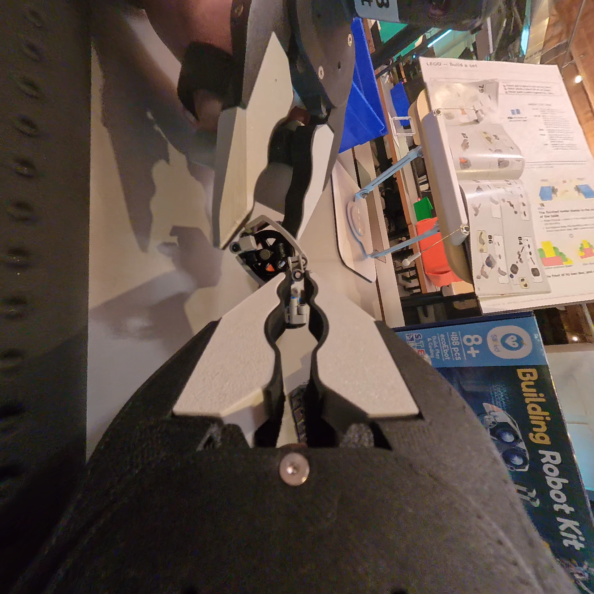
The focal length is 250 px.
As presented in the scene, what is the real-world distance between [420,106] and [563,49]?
765.8 cm

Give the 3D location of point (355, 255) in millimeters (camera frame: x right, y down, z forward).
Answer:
(112, -78, 472)

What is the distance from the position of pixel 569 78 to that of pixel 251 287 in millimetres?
7964

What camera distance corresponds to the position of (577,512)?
0.280 m

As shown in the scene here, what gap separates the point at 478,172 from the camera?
37.9cm

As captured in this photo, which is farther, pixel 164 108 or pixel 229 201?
pixel 164 108

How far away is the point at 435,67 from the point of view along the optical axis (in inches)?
16.46

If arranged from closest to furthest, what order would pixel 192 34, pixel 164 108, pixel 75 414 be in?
pixel 75 414 < pixel 192 34 < pixel 164 108

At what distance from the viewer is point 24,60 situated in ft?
0.400

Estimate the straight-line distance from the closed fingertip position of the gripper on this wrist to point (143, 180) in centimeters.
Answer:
13.3

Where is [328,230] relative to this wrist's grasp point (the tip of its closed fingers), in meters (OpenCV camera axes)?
(0.051, -0.095, 0.255)

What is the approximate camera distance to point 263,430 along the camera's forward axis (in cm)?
21.6

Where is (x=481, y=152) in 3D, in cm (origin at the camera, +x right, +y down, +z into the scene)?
(28.1, -22.1, 38.0)

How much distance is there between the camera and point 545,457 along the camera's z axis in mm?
298

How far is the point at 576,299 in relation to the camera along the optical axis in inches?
14.49

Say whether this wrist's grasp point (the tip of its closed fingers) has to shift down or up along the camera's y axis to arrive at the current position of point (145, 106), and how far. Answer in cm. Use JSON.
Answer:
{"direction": "up", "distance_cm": 13.0}

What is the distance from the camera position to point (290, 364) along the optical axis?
26.6 cm

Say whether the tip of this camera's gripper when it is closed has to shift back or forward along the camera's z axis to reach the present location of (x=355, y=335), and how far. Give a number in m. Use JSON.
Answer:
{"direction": "back", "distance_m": 0.065}

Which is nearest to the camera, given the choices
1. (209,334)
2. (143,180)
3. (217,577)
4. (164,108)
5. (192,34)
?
(217,577)

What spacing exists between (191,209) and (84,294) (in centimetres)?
10.8

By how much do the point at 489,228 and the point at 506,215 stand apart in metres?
0.042

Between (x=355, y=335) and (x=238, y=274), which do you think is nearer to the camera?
(x=355, y=335)

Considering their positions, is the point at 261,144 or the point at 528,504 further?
the point at 528,504

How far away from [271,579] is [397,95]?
3.007 meters

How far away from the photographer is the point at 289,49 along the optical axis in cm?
13.4

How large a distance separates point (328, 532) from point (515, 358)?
39.2cm

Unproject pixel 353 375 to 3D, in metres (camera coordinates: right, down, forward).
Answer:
(0.017, 0.023, 0.074)
